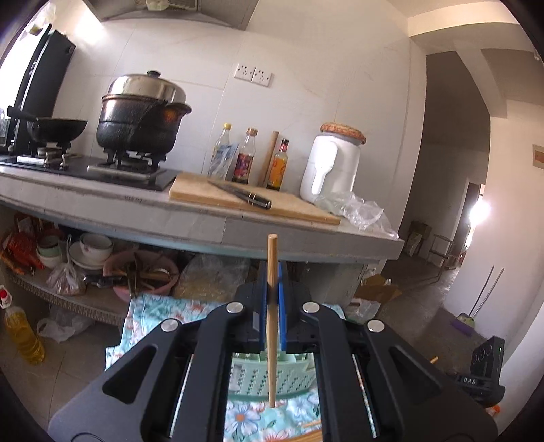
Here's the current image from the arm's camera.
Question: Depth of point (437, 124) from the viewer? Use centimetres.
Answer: 304cm

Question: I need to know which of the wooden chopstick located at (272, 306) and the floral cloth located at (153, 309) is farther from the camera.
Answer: the floral cloth

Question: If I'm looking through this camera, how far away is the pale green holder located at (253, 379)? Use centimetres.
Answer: 25cm

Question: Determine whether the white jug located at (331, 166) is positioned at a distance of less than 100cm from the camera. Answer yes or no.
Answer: yes

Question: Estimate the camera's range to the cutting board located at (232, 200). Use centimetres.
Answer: 43cm

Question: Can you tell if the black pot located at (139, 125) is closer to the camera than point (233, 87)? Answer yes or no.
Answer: yes

